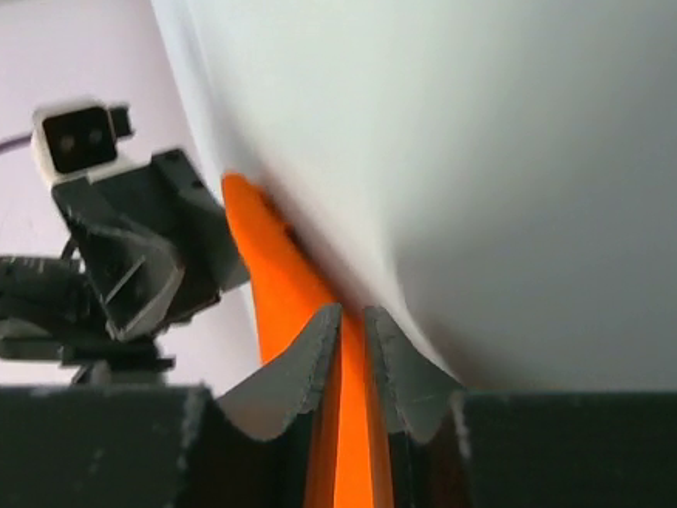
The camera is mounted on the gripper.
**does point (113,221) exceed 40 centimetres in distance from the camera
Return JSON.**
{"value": false}

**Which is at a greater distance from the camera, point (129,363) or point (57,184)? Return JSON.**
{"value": "point (129,363)"}

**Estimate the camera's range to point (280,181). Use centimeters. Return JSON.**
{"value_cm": 30.8}

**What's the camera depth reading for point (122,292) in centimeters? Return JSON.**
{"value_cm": 35.1}

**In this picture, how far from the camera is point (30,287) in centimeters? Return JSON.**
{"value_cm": 43.1}

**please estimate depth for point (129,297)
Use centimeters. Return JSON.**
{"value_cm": 34.9}

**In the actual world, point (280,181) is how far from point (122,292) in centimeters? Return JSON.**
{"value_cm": 11.9}

